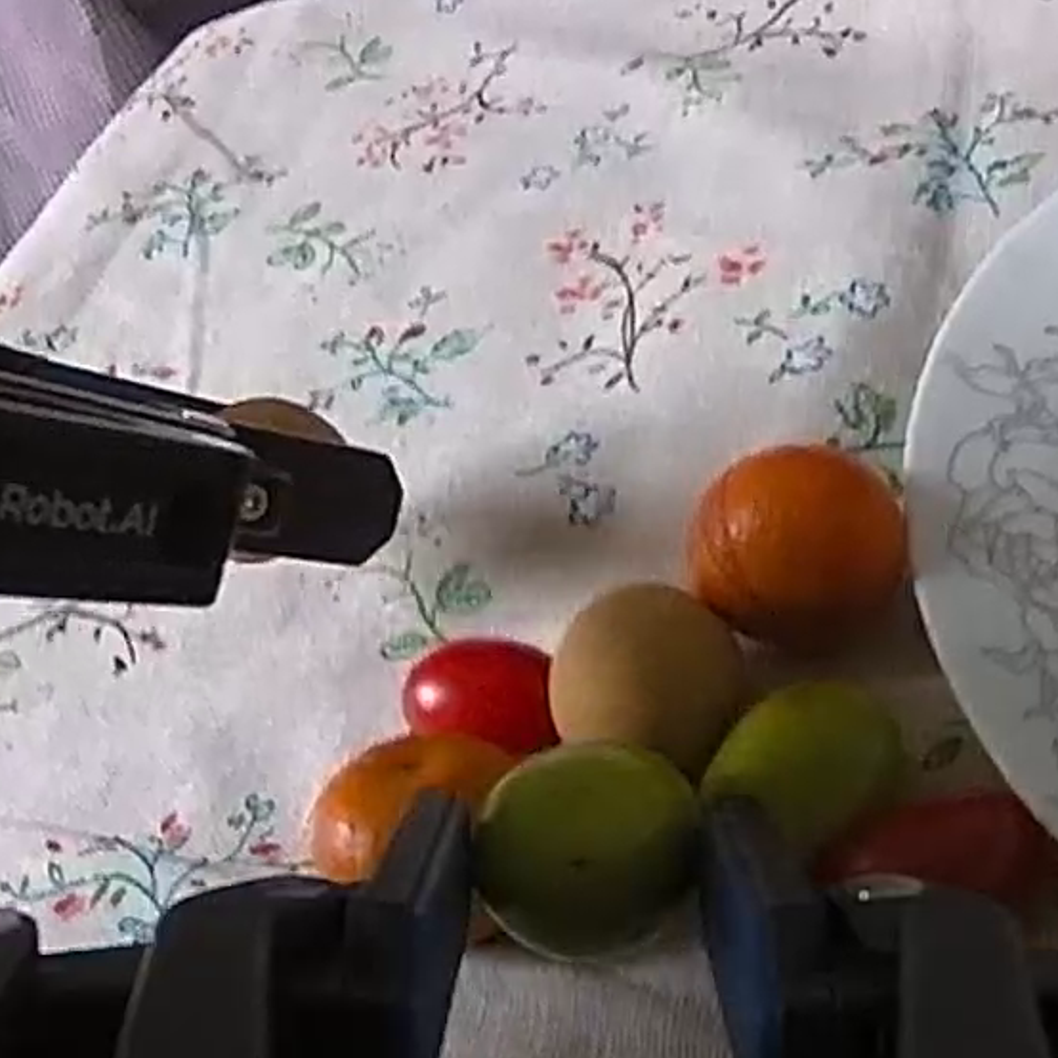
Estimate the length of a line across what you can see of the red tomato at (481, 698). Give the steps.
True span ≈ 2.3 cm
Endpoints: (402, 698), (549, 698)
Span in pixels = 549 − 402 = 147 px
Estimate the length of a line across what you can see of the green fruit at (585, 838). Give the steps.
True span ≈ 2.1 cm
Endpoints: (585, 745), (585, 957)
Span in pixels = 957 − 745 = 212 px
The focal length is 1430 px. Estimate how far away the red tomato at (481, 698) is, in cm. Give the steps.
Distance from the camera = focal length × true span / span in pixels = 1430 × 2.3 / 147 = 22.4 cm
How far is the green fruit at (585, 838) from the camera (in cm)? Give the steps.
Distance from the camera = focal length × true span / span in pixels = 1430 × 2.1 / 212 = 14.2 cm
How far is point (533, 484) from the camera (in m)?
0.266
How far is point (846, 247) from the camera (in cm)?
28.1
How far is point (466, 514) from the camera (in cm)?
26.6
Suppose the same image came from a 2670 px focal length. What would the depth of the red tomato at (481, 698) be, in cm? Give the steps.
Distance from the camera = focal length × true span / span in pixels = 2670 × 2.3 / 147 = 41.8 cm
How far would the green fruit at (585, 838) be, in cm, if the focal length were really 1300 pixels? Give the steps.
Distance from the camera = focal length × true span / span in pixels = 1300 × 2.1 / 212 = 12.9 cm
